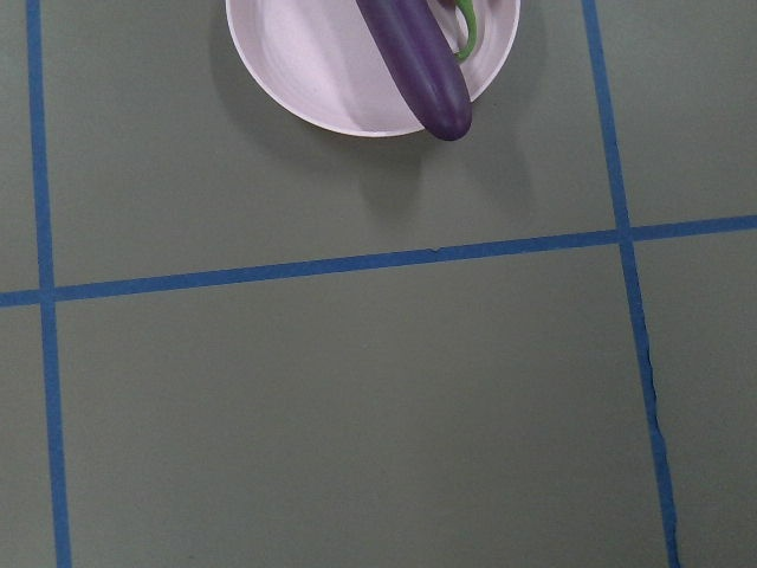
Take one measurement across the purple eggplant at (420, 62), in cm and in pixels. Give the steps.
Physical size ≈ 3.8 cm
Opposite edges: (393, 76), (448, 48)
Size in the image = √((448 − 393)² + (76 − 48)²) = 62 px
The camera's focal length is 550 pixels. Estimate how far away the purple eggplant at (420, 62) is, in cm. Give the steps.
Distance = focal length × physical size ÷ size in the image = 550 × 3.8 ÷ 62 = 33.7 cm
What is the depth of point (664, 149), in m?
0.396
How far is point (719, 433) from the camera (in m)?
0.379
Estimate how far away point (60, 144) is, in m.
0.389
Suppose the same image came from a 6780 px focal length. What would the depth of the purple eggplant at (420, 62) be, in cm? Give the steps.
Distance = focal length × physical size ÷ size in the image = 6780 × 3.8 ÷ 62 = 415.5 cm
